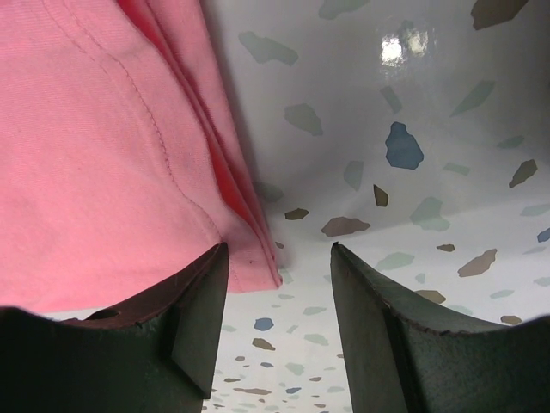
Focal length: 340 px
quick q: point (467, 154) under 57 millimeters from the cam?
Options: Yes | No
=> No
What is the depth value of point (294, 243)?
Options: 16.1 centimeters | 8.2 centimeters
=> 16.1 centimeters
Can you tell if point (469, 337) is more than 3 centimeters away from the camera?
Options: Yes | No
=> Yes
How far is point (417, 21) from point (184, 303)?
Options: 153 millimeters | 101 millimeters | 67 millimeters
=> 101 millimeters
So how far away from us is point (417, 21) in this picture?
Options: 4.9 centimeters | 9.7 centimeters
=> 9.7 centimeters
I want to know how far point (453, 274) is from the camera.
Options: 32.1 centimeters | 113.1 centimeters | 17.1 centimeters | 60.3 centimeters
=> 17.1 centimeters
